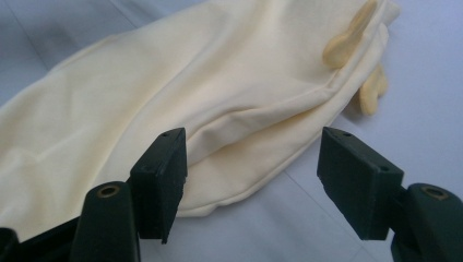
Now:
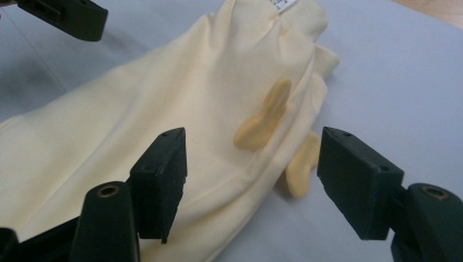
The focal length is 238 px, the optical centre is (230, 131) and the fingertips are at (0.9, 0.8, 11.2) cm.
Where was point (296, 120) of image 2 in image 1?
[369, 49]
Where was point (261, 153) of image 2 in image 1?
[340, 71]
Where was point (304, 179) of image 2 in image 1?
[374, 100]
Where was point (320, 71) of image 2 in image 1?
[383, 20]
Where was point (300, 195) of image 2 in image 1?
[371, 113]
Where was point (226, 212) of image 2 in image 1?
[310, 117]
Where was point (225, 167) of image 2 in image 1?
[306, 84]
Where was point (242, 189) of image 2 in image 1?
[327, 97]
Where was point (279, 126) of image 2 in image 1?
[355, 51]
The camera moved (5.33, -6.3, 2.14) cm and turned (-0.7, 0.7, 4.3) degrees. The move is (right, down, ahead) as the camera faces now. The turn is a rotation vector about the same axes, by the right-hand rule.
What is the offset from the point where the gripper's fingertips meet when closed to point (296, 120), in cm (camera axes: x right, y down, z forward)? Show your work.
In image 1: (369, 49)
Lens distortion: small
Without the rotation = (369, 49) rotated by (0.7, -0.7, -4.3) degrees = (359, 36)
Parallax in y = 36 - 120 = -84 px
Pixels from centre = 36 - 131 = -95 px
Depth = (focal length * move down - pixels from centre * move ahead) / parallax = (238 * (-6.3) - (-95) * 2.14) / (-84) = (-1499.4 - (-203.3)) / (-84) = -1296.1 / (-84) = 15.4 cm
Right of the camera = (x - centre x) * depth / focal length = (296 - 230) * 15.4 / 238 = 4.3 cm
Down from the camera = (y - centre y) * depth / focal length = (120 - 131) * 15.4 / 238 = -0.7 cm
From the fingertips = (right, down, depth) - fingertips = (4.3, -0.7, 15.4) - (0.9, 0.8, 11.2) = (3.4, -1.5, 4.2) cm
Between the fingers? no
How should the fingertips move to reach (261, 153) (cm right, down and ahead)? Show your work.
In image 1: (340, 71)
Lens distortion: small
Without the rotation = (340, 71) rotated by (0.7, -0.7, -4.3) degrees = (332, 60)
Parallax in y = 60 - 153 = -93 px
Pixels from centre = 60 - 131 = -71 px
Depth = (focal length * move down - pixels from centre * move ahead) / parallax = (238 * (-6.3) - (-71) * 2.14) / (-93) = (-1499.4 - (-151.94)) / (-93) = -1347.46 / (-93) = 14.5 cm
Right of the camera = (x - centre x) * depth / focal length = (261 - 230) * 14.5 / 238 = 1.9 cm
Down from the camera = (y - centre y) * depth / focal length = (153 - 131) * 14.5 / 238 = 1.3 cm
From the fingertips = (right, down, depth) - fingertips = (1.9, 1.3, 14.5) - (0.9, 0.8, 11.2) = (1.0, 0.5, 3.3) cm
Between the fingers? no
